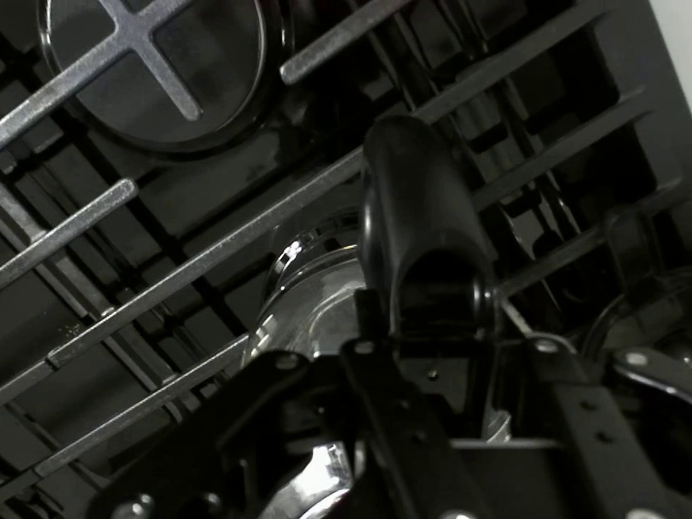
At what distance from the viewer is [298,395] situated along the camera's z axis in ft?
0.374

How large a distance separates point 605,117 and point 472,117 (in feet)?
0.220

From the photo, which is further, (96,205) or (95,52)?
(96,205)

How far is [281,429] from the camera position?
116 millimetres

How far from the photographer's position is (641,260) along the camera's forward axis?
27.4cm

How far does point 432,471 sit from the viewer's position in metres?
0.079

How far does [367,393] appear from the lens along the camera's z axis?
0.101m

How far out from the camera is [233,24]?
26.2cm

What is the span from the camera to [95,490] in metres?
0.354

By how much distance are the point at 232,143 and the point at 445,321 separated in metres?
0.195

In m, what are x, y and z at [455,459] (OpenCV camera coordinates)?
(0.017, 0.031, 0.083)

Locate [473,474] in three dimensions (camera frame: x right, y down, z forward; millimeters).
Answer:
(21, 36, 89)

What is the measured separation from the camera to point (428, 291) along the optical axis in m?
0.154

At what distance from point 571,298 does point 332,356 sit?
0.733 ft

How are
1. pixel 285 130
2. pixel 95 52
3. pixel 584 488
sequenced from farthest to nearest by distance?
pixel 285 130
pixel 95 52
pixel 584 488

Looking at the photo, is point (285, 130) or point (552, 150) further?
point (285, 130)

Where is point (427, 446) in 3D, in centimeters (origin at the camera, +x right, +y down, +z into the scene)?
(1.3, 3.1, 8.6)

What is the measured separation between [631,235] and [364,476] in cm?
22.9

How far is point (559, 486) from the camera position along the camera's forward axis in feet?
0.285

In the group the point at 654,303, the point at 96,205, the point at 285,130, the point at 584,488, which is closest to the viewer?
the point at 584,488

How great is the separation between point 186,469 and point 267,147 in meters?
0.266

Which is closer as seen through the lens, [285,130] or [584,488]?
[584,488]

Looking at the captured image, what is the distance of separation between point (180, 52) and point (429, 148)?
0.152 meters
